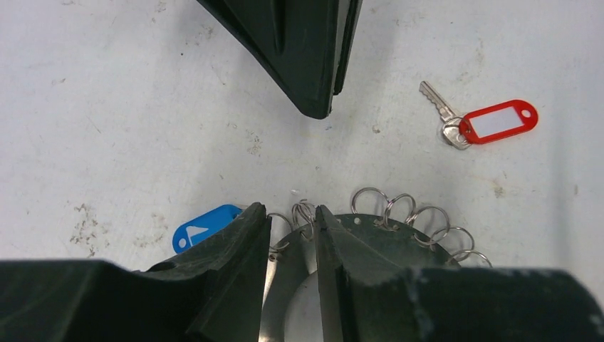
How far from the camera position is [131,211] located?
0.678 ft

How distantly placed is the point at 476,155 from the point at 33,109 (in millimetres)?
326

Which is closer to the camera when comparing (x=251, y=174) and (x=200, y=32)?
(x=251, y=174)

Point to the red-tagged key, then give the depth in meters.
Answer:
(491,120), 0.192 meters

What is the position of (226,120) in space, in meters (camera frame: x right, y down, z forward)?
(-0.052, -0.038, 0.217)

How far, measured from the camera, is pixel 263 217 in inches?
4.97

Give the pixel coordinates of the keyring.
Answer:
(388, 220)

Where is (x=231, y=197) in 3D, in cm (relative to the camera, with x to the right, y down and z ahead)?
(-4.5, 1.5, 20.1)

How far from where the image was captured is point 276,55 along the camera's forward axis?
12.7 centimetres

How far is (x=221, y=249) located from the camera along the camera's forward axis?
0.088 metres

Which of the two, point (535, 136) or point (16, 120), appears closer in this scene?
point (535, 136)

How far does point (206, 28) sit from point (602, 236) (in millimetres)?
294

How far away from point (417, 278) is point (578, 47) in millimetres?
260

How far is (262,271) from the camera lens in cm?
12.5

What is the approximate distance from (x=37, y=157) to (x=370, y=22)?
0.267 meters

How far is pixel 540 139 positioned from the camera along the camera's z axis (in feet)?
0.618

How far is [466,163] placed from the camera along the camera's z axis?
190 millimetres

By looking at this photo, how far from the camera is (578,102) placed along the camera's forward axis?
0.630 feet

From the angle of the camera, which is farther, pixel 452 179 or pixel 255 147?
pixel 255 147
